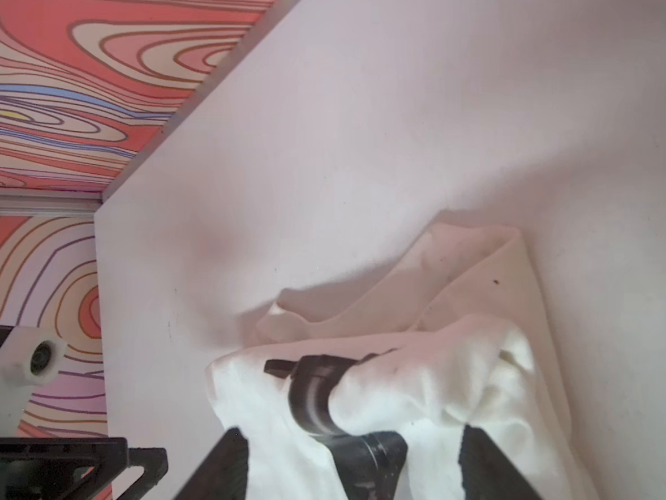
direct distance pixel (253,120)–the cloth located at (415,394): 9.7 inches
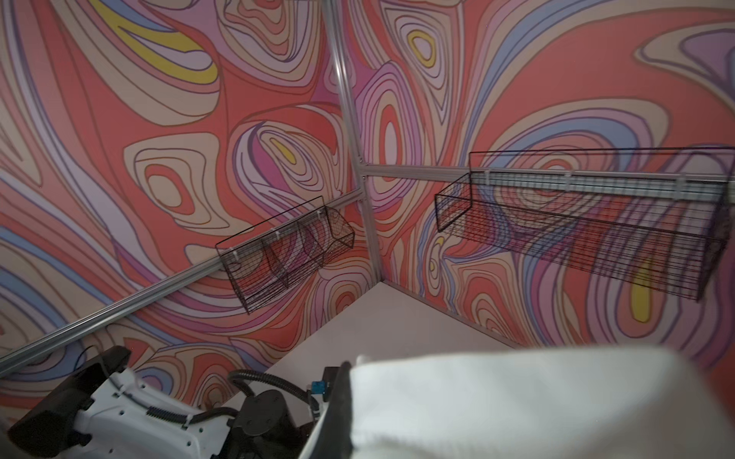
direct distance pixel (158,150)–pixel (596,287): 40.2 inches
